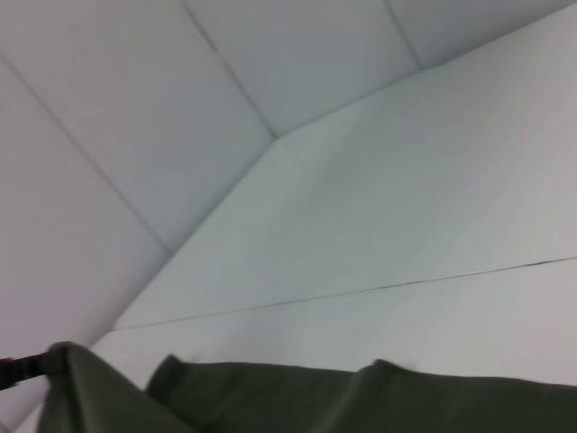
Query: Next: point (x=156, y=228) or point (x=478, y=60), which is closer to the camera?
Result: Between point (x=156, y=228) and point (x=478, y=60), the lens is nearest to point (x=478, y=60).
Query: Tell me the distance from the viewpoint to point (x=526, y=84).
Result: Point (x=526, y=84) appears at a camera distance of 689 mm.
Query: how far point (x=156, y=228) from point (x=274, y=241)
Result: Going straight from point (x=156, y=228) to point (x=274, y=241) covers 351 mm.
Query: quick check: point (x=242, y=123) or point (x=62, y=26) closer to cam?
Result: Of point (x=242, y=123) and point (x=62, y=26), the shallower in depth is point (x=62, y=26).
